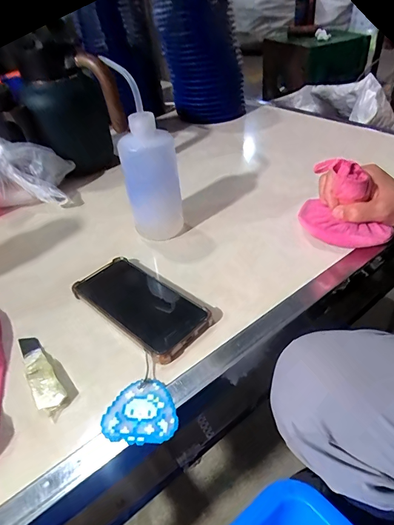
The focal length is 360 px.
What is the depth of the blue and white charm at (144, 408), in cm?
31.4
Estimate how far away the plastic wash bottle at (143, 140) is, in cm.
47.2
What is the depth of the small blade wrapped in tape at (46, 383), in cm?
35.2
